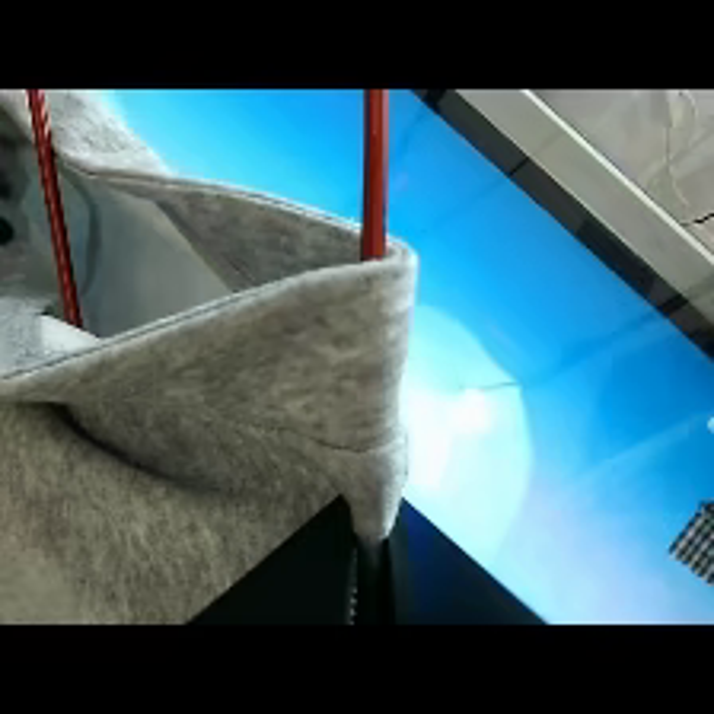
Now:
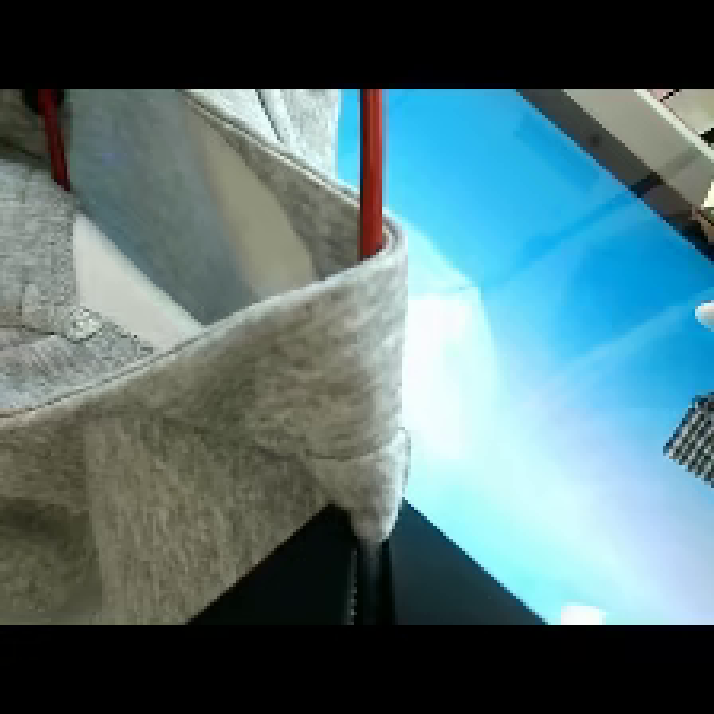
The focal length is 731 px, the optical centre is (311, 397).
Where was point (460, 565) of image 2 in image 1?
on the gripper
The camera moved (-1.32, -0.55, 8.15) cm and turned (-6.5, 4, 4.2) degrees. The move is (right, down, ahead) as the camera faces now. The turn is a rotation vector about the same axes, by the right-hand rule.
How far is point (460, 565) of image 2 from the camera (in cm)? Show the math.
In image 1: it moves with the camera, so can't triangulate
Depth ~ 12.1 cm
